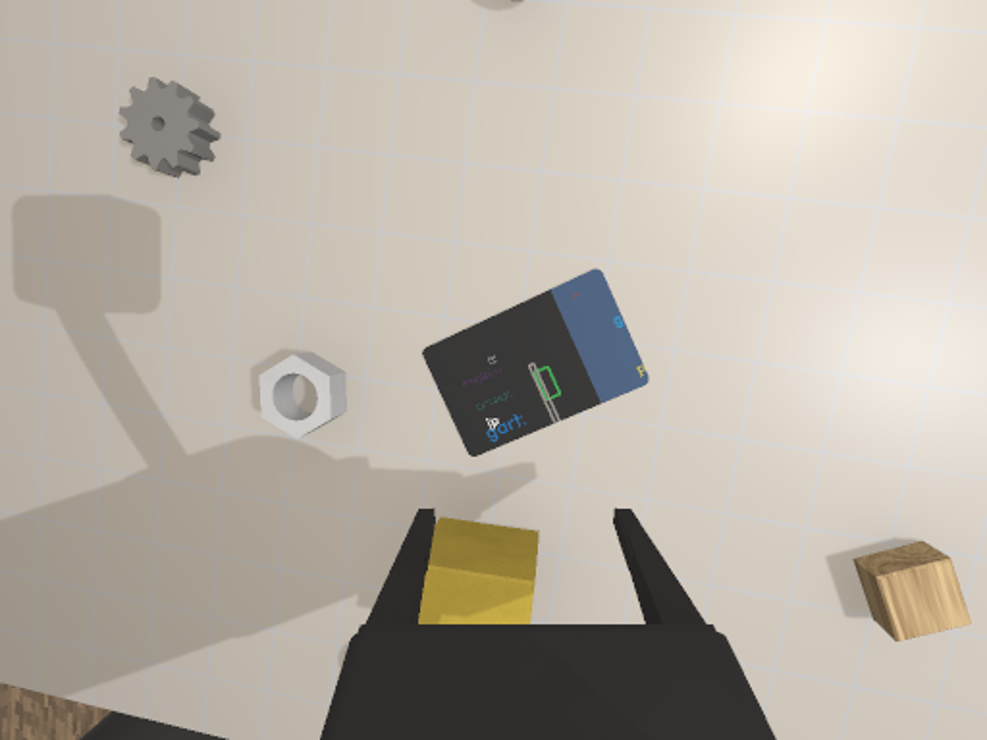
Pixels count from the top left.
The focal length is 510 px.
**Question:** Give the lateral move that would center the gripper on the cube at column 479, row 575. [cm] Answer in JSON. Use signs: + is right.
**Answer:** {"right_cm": -1.6}

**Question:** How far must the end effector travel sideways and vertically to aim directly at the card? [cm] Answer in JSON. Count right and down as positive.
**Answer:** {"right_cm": 0.8, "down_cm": -3.4}

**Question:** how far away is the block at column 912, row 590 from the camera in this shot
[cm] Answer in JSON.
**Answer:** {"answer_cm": 19.5}

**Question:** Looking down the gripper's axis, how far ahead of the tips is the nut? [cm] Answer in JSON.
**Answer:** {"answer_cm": 6.2}

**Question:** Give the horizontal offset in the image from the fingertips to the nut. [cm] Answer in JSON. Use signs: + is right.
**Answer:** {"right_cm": -10.6}

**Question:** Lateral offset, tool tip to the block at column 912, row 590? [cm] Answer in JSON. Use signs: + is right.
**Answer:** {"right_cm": 15.1}

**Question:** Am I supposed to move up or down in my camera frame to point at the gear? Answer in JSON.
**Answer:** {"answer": "up"}

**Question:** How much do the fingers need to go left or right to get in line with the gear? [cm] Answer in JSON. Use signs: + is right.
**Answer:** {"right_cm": -15.0}

